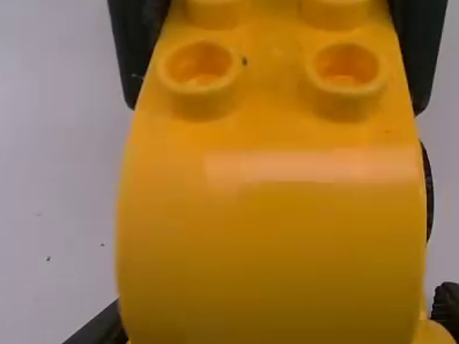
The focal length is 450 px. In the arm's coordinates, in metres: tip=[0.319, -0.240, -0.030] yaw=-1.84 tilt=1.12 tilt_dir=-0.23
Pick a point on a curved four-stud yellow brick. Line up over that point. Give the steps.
Curved four-stud yellow brick: pixel (273, 236)
Spot straight below the gripper: (290, 313)
Error right in the image ≈ 0.003 m
Error up in the image ≈ -0.010 m, ignoring height (the point only appears above the landing spot because of the viewpoint)
Image right, in the arm's axes = (cos(yaw), sin(yaw)) = (cos(-1.84), sin(-1.84)) = (-0.266, -0.964)
Image up, in the arm's axes = (-sin(yaw), cos(yaw)) = (0.964, -0.266)
Move = error right × image right + error up × image up = 0.003 × (-0.266, -0.964) + (-0.010) × (0.964, -0.266) = (-0.010, 0.000) m
Goal = tip + move = (0.319, -0.240) + (-0.010, 0.000) = (0.309, -0.240) m
Distance to move = √((-0.010)² + 0.000²) = 0.010 m
Lined up already (within 0.02 m)? 0.010 < 0.02, so yes
